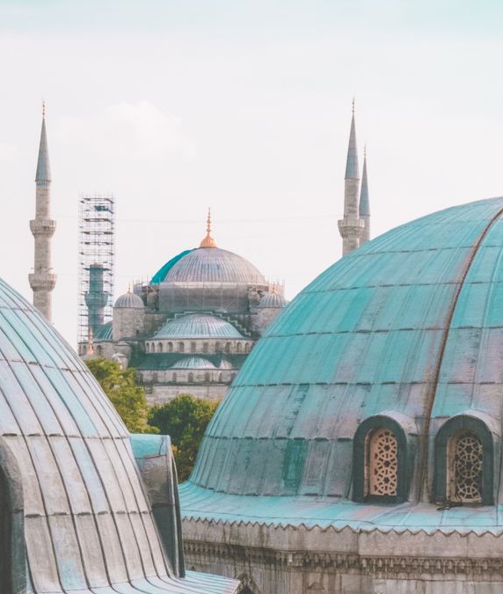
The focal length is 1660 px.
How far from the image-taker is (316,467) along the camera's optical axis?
23485mm

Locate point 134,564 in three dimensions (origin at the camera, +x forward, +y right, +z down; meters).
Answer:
(16.61, -1.17, 2.66)

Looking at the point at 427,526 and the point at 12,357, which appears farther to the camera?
the point at 427,526

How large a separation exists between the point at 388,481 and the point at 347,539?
1.29 meters

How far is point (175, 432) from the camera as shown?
73112 millimetres

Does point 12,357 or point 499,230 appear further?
point 499,230

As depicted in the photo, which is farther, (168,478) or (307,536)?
(307,536)

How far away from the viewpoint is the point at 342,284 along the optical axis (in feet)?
84.4

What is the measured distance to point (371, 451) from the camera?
22.8m

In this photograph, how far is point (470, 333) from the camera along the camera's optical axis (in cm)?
2328

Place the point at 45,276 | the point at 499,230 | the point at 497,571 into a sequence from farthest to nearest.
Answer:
the point at 45,276 → the point at 499,230 → the point at 497,571

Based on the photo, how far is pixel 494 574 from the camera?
2135 centimetres

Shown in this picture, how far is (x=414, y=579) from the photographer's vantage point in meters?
21.6

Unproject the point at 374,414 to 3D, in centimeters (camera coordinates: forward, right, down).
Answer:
(2293, 168, 160)

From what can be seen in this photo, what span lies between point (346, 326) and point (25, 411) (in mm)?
9211

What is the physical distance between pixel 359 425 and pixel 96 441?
6627 millimetres

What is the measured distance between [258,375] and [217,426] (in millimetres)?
1186

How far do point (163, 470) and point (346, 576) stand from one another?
5.02m

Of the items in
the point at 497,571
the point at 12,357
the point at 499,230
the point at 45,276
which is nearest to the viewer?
the point at 12,357

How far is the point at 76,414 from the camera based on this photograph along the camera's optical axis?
17.0 meters

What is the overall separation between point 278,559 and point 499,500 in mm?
3054

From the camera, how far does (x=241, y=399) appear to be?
25792mm

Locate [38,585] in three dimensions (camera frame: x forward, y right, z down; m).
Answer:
(15.24, -1.95, 2.64)
